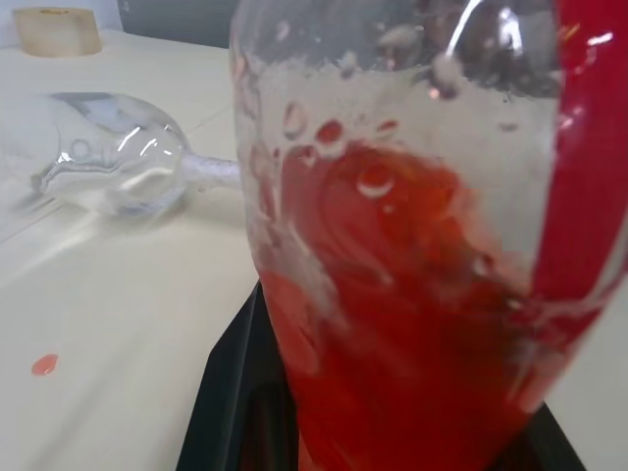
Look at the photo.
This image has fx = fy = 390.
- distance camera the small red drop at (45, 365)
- About 14.6 centimeters
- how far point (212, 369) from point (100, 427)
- About 9.7 centimeters
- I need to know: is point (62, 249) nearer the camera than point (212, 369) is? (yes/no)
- No
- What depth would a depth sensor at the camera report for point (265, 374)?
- About 6.4 centimeters
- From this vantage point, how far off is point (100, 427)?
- About 13.0 centimeters
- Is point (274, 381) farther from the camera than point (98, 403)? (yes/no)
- No
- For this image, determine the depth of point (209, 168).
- About 18.8 centimeters
